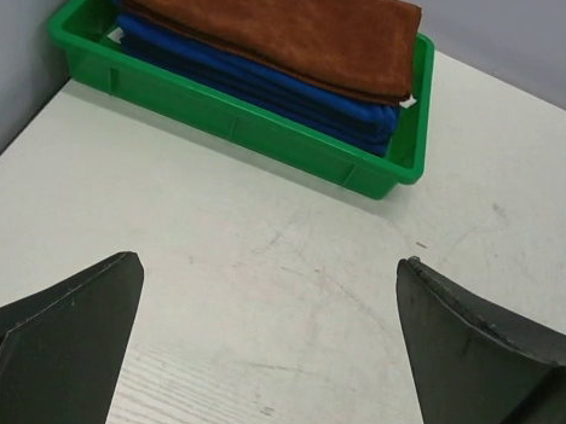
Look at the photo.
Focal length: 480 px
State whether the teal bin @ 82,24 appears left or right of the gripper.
Relative to the end effector, the teal bin @ 82,24 falls on the left.
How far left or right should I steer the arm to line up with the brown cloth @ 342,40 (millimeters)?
In the left-right direction, the brown cloth @ 342,40 is displaced from the claw by 61 millimeters to the right.
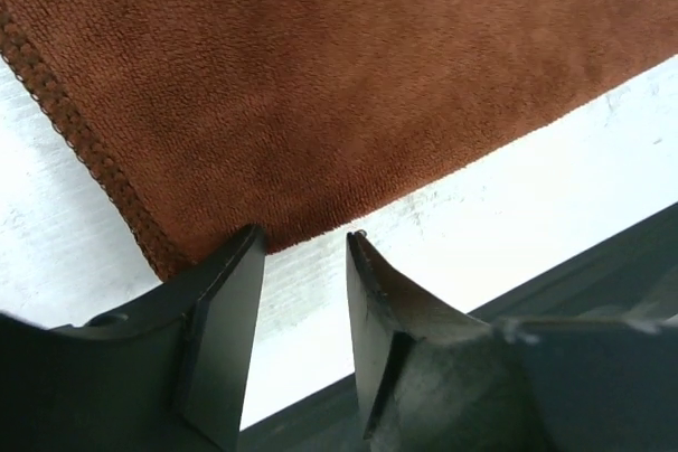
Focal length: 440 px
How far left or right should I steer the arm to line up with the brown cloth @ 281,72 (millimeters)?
In the left-right direction, the brown cloth @ 281,72 is displaced from the claw by 5 millimeters to the left.
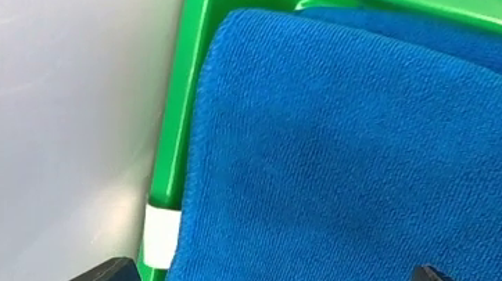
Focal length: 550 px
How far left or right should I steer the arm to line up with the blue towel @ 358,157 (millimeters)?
In the left-right direction, the blue towel @ 358,157 is displaced from the claw by 27 millimeters to the right.
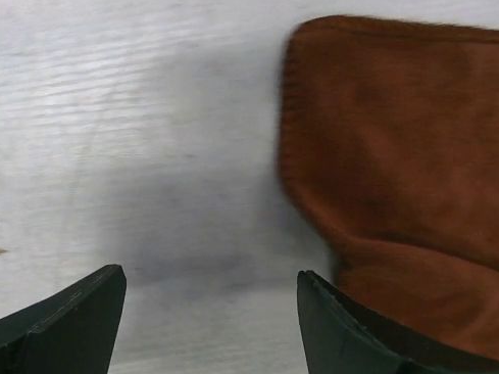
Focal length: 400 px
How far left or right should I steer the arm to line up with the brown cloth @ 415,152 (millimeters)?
In the left-right direction, the brown cloth @ 415,152 is displaced from the claw by 82 millimeters to the right.
